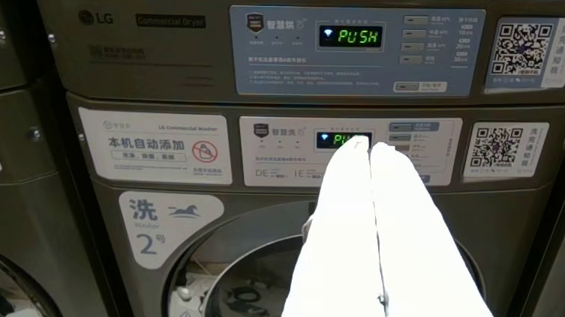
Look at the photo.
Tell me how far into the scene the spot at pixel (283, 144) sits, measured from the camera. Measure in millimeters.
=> ~636mm
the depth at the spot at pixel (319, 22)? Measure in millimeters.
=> ~550mm
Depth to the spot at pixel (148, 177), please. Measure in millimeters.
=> ~683mm
